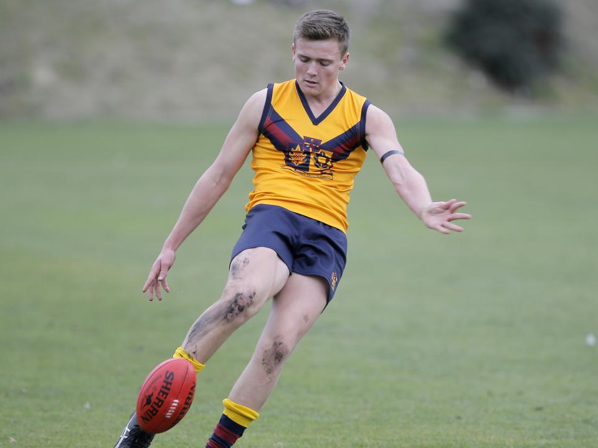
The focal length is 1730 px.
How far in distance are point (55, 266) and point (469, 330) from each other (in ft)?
28.2

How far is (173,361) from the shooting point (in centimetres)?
967

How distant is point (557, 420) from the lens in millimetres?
13157

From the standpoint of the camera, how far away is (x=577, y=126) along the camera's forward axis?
7675 cm

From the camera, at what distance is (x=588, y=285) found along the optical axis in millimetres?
23986

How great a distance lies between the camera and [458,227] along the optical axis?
988cm

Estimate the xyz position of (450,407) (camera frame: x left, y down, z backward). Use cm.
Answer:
(-121, 147, -1382)

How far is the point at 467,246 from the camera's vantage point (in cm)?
3038

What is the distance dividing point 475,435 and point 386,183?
119 ft

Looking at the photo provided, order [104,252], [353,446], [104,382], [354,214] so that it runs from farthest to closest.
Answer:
1. [354,214]
2. [104,252]
3. [104,382]
4. [353,446]

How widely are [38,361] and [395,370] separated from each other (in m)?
3.31

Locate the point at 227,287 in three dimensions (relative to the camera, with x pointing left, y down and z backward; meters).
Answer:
(0.41, 0.37, -9.94)

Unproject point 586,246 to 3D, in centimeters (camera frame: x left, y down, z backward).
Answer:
(-496, 38, -2994)

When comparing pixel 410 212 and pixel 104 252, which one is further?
pixel 410 212

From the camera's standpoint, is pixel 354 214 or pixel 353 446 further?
pixel 354 214

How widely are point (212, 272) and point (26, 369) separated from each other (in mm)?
10092

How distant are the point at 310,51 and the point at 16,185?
33.0 meters

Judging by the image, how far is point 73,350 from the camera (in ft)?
55.5

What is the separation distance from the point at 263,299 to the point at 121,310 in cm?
1093

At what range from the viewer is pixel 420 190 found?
34.2 feet

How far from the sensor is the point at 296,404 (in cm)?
1388

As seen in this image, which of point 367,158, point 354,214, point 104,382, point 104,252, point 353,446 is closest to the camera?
point 353,446

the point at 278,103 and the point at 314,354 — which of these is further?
the point at 314,354
